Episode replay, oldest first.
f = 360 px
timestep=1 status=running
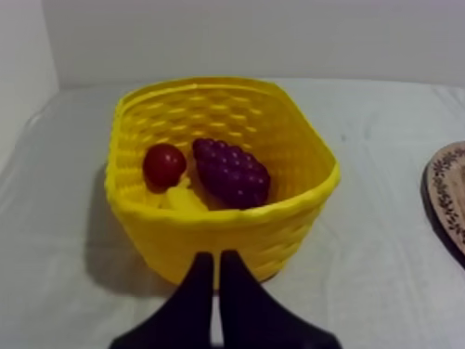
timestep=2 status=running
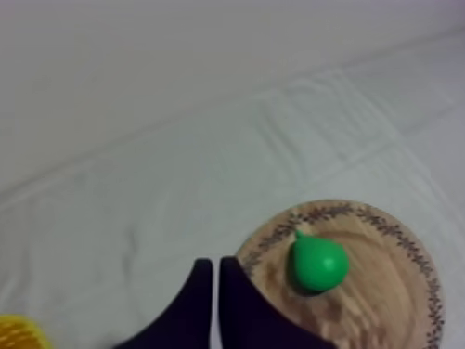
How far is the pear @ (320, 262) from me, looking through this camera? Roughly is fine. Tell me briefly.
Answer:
46 cm.
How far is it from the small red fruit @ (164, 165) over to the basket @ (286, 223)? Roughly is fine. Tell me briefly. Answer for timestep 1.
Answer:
About 19 cm apart.
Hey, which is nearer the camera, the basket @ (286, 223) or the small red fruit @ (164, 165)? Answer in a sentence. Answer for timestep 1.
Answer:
That's the basket.
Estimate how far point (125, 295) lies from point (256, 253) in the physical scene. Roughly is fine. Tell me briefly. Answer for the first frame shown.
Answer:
Estimated: 13 cm.
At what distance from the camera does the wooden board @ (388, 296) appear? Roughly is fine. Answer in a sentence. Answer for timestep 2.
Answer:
It's 46 cm away.
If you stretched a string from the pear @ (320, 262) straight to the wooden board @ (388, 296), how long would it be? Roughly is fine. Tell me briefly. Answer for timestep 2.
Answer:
roughly 13 cm
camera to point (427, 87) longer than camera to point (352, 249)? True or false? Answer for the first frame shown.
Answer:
true
